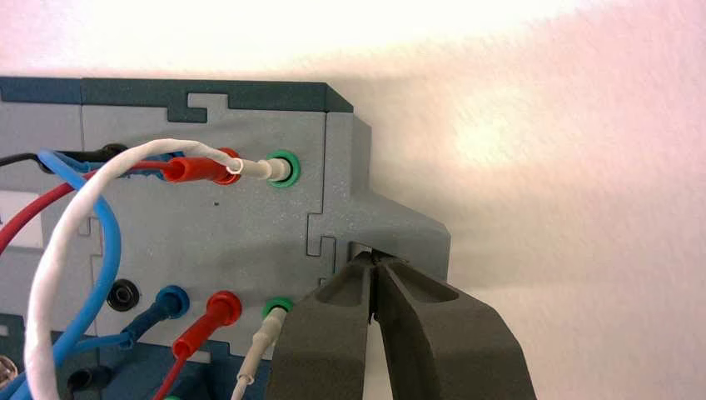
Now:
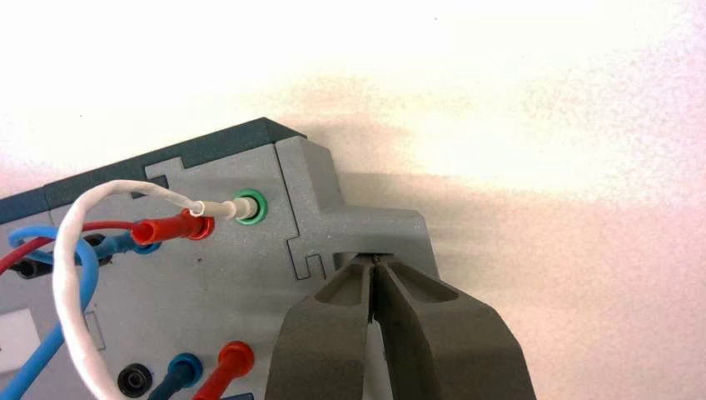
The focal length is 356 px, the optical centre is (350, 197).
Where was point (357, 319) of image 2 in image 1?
on the gripper
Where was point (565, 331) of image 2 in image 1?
[533, 135]
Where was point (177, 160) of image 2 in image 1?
moved
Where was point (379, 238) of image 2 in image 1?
moved
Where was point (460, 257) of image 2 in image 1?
[414, 80]
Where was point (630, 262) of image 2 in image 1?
[589, 48]
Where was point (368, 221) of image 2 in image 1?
moved
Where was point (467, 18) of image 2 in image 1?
out of view
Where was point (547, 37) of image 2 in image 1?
out of view
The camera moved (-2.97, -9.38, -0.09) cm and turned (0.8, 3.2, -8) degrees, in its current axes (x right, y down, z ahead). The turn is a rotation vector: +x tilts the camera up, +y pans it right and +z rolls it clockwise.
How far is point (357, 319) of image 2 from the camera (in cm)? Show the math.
In image 1: it moves with the camera, so can't triangulate
Depth ≈ 7.9 cm
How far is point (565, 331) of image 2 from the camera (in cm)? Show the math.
In image 1: (533, 135)
Lens distortion: small
Corrected for the turn = (533, 135) rotated by (-0.8, -3.2, 8) degrees = (515, 166)
Disparity in y = 166 - 331 = -165 px
Pixels from centre = 166 - 197 = -31 px
Depth = (focal length × move down - pixels from centre × move ahead) / disparity = (356 × (-9.38) - (-31) × (-0.09)) / (-165) = (-3339.28 - 2.79) / (-165) = -3342.07 / (-165) = 20.3 cm
